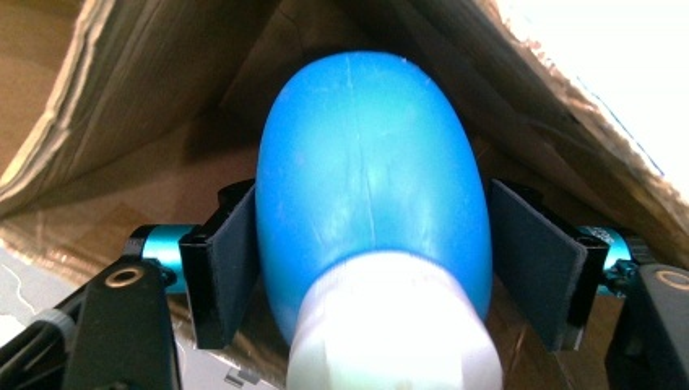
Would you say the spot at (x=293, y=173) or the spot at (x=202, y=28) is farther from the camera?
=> The spot at (x=202, y=28)
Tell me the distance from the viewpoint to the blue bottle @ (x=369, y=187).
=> Approx. 2.7 in
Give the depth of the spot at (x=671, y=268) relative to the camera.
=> Approx. 2.6 in
